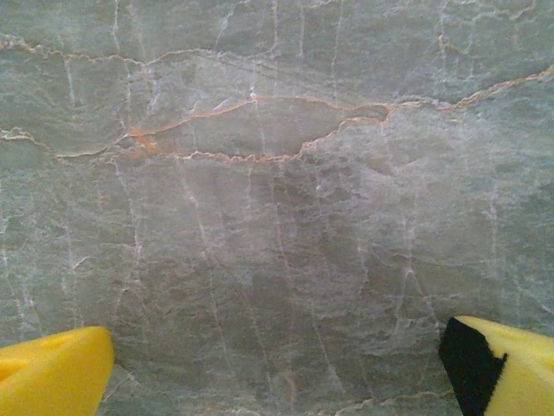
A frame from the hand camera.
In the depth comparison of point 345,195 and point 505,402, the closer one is point 505,402.
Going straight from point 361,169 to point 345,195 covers 8 mm.
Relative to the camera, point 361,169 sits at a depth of 94 mm.
